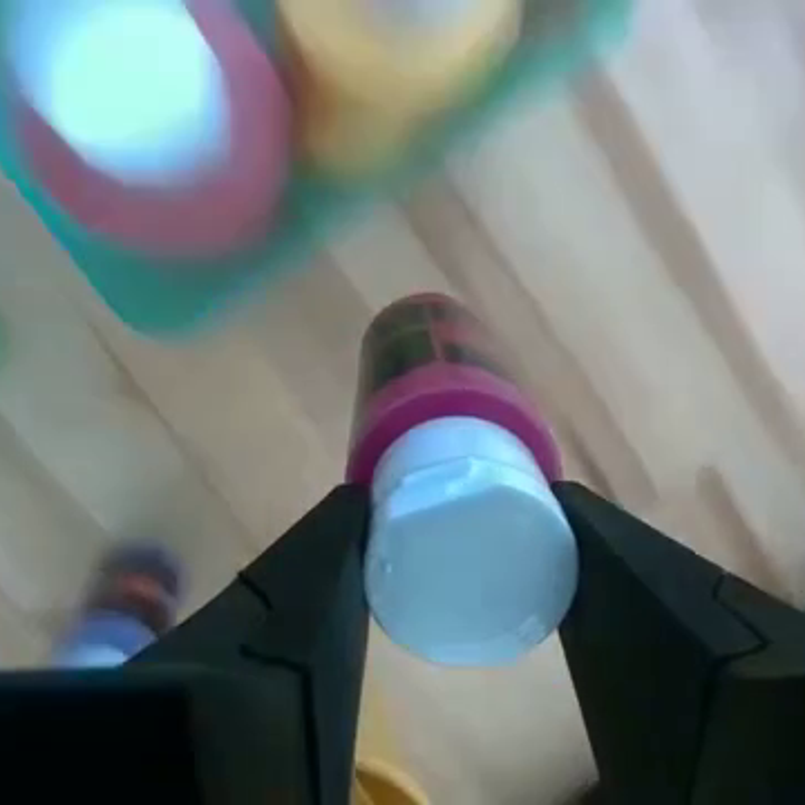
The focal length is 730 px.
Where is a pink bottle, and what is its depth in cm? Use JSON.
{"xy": [153, 108], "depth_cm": 10.9}
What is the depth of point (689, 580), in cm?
7.4
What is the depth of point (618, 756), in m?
0.081
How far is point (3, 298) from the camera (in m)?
0.261
